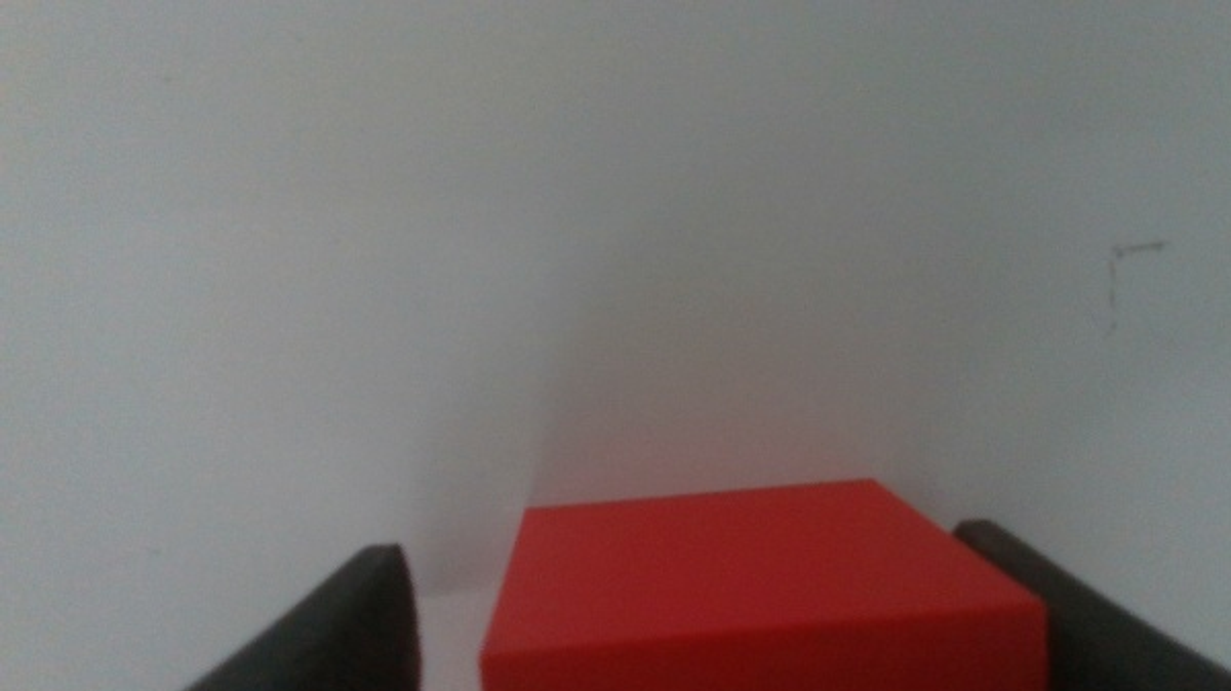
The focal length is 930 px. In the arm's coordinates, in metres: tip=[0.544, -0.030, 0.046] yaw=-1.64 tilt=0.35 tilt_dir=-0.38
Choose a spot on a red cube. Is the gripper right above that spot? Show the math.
Red cube: at (758, 603)
Going straight down, the gripper lands at: (686, 611)
Offset right in the image: about 0.005 m
Offset up in the image: about 0.006 m
Image right, in the arm's axes = (cos(yaw), sin(yaw)) = (cos(-1.64), sin(-1.64)) = (-0.069, -0.998)
Image up, in the arm's axes = (-sin(yaw), cos(yaw)) = (0.998, -0.069)
Move = offset right * image right + offset up * image up = 0.005 * (-0.069, -0.998) + 0.006 * (0.998, -0.069) = (0.006, -0.005) m
New position = tip + move = (0.544, -0.030) + (0.006, -0.005) = (0.550, -0.035) m
Length of the move = sqrt(0.006^2 + (-0.005)^2) = 0.008 m
Lined up (within 0.02 m)? 0.008 < 0.02, so yes
